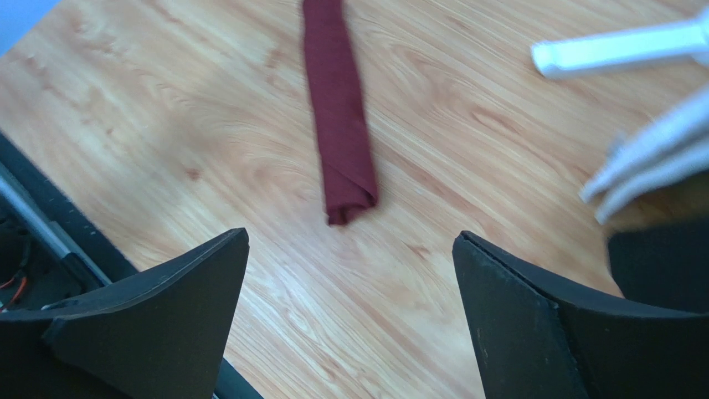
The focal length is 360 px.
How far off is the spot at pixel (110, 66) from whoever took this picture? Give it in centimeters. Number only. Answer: 45.8
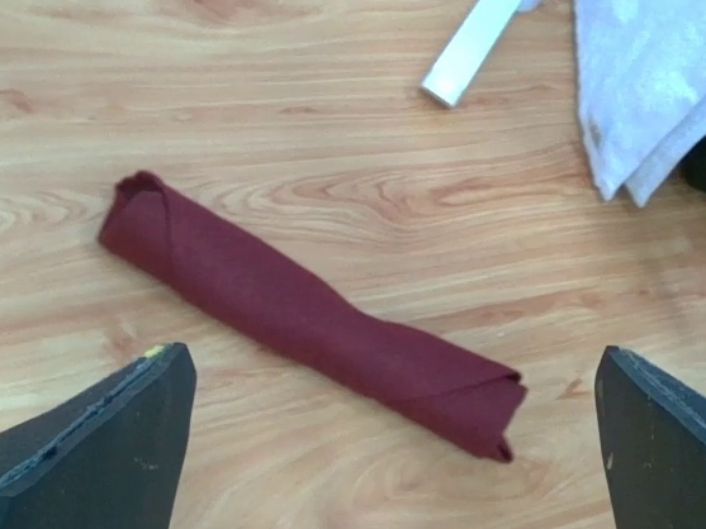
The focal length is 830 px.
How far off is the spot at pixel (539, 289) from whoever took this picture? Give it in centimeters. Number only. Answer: 57.2
